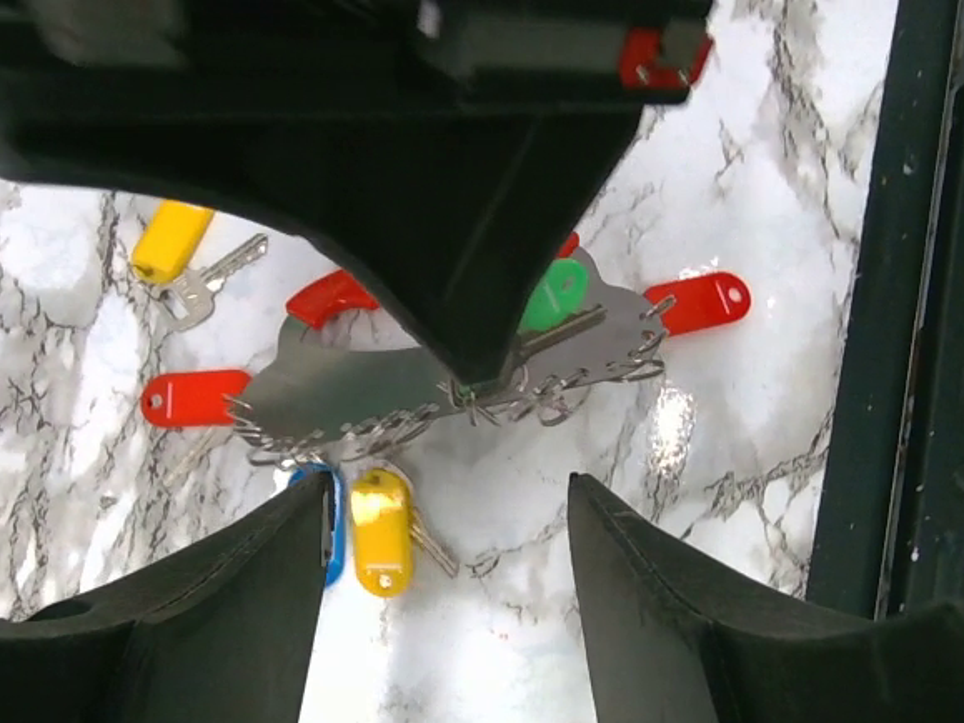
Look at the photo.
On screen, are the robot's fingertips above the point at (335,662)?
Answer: Yes.
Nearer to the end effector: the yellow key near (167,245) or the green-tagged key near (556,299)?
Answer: Between the green-tagged key near (556,299) and the yellow key near (167,245), my fingertips are closest to the green-tagged key.
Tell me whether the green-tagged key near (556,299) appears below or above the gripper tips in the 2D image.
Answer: In the 2D image, the green-tagged key near (556,299) is above the gripper tips.
